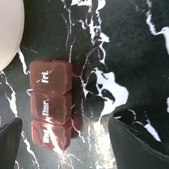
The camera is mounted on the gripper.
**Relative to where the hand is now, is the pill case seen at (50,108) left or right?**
left

